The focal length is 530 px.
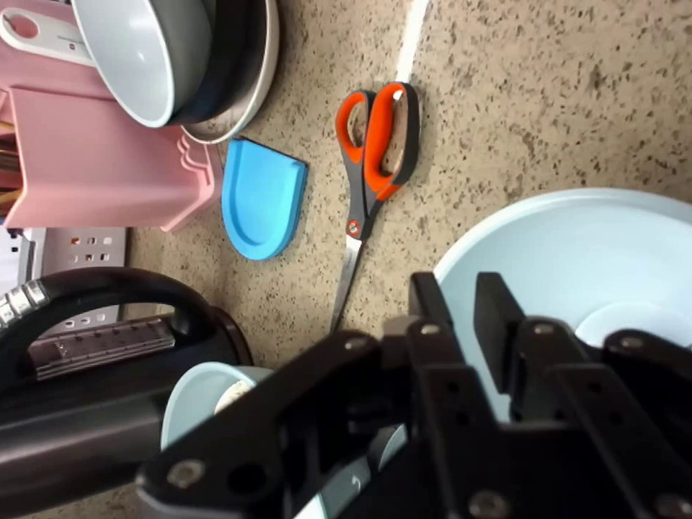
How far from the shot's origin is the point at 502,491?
7.1 centimetres

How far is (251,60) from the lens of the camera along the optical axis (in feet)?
1.47

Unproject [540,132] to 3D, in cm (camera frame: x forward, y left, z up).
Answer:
(30.2, -11.2, 7.3)

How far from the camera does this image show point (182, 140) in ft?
1.75

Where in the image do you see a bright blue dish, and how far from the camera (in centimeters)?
(264,198), 48.7 centimeters

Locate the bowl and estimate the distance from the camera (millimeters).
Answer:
(590, 245), 251 millimeters

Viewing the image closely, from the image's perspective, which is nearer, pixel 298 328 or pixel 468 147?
pixel 468 147

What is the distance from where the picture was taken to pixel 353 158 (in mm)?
390

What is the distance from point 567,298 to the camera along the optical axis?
27.8cm

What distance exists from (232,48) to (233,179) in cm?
12.8

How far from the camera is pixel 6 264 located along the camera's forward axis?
30.41 inches

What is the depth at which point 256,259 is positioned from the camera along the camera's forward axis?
1.600 feet

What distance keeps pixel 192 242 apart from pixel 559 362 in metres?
0.53

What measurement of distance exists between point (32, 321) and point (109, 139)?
192 millimetres

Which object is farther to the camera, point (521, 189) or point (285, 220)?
point (285, 220)

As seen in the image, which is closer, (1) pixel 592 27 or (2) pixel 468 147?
(1) pixel 592 27

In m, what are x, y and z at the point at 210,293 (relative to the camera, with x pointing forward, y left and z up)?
(0.574, 0.145, -0.037)

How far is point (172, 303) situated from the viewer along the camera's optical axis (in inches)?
18.22

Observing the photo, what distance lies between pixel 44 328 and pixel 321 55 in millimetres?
295
